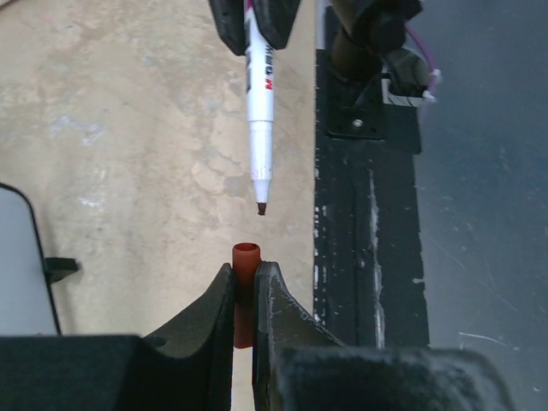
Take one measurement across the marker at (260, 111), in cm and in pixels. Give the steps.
True span: about 6.6 cm
Edges: (258, 27), (264, 214)
Span in pixels = sqrt((264 - 258)^2 + (214 - 27)^2) = 187 px
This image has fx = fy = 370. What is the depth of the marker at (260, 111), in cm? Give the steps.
Depth = focal length * true span / span in pixels = 370 * 6.6 / 187 = 13.1 cm
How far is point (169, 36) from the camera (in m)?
0.46
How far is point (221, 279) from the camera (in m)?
0.12
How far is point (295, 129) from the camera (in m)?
0.42
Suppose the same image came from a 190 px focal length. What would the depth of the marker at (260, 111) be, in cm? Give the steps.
Depth = focal length * true span / span in pixels = 190 * 6.6 / 187 = 6.7 cm
